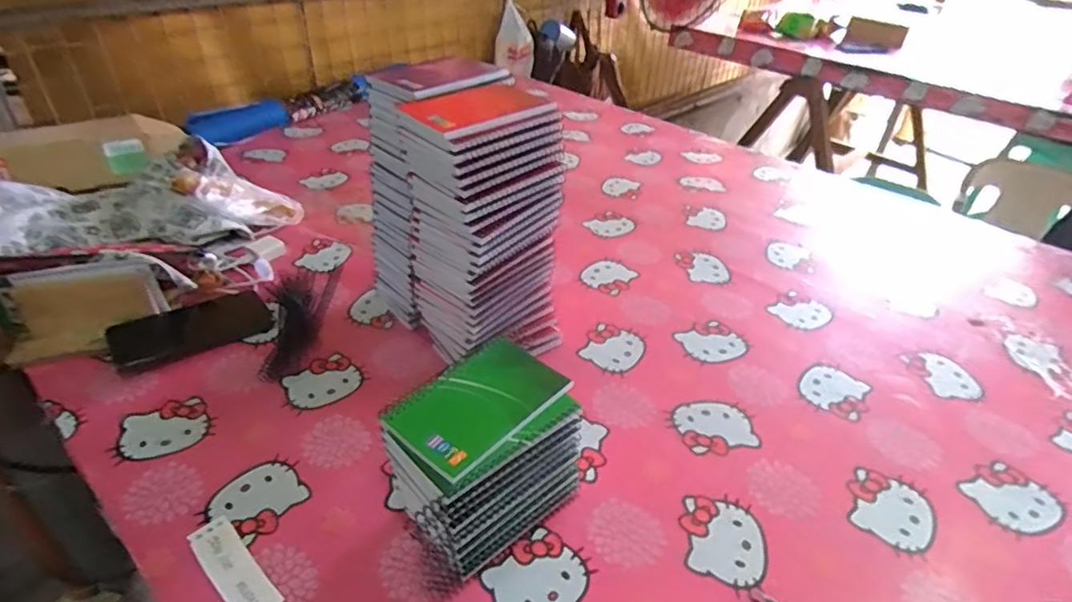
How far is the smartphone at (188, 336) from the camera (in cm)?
70.7
